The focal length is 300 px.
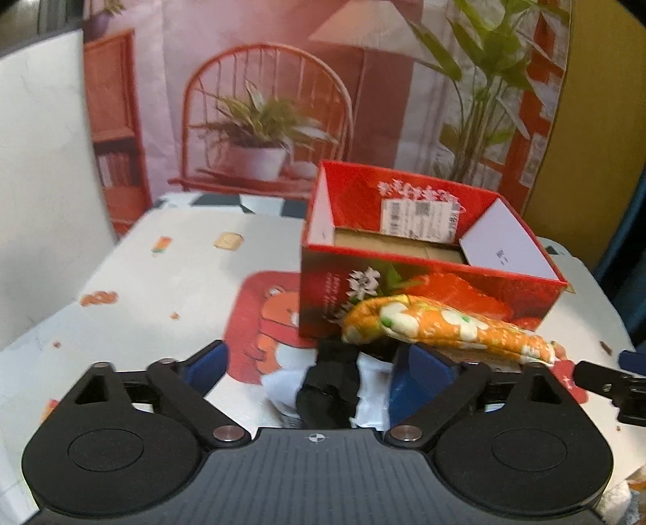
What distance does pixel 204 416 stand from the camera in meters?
0.07

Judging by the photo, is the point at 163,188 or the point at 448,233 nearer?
the point at 448,233

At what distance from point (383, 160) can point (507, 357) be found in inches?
23.75

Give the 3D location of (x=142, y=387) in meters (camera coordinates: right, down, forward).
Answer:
(-0.057, 0.038, 0.083)

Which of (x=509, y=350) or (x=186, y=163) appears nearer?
(x=509, y=350)

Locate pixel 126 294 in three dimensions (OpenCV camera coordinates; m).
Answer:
(-0.269, 0.032, 0.372)

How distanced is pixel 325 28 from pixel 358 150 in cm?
31.3

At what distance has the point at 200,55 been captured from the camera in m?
0.55

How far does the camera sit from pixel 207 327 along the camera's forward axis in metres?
0.34

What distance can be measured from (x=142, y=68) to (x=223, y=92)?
26.1 centimetres

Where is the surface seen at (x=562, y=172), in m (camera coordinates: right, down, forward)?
(0.680, -0.273, 0.589)

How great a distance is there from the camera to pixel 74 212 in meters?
0.89

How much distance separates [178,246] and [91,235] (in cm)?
86.9

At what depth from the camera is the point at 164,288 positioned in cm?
38.9

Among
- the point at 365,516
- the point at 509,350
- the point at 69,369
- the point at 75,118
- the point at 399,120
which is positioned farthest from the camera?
the point at 75,118

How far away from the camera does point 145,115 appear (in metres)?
0.65

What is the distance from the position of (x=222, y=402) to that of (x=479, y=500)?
28.1cm

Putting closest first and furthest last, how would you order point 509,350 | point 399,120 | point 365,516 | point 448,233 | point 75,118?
point 365,516 < point 509,350 < point 448,233 < point 399,120 < point 75,118

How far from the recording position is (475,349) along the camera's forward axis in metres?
0.20

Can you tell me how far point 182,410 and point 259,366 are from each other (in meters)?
0.25

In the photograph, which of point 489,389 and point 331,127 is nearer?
point 489,389

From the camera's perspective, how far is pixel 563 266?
1.753 ft

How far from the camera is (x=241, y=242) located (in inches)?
18.87
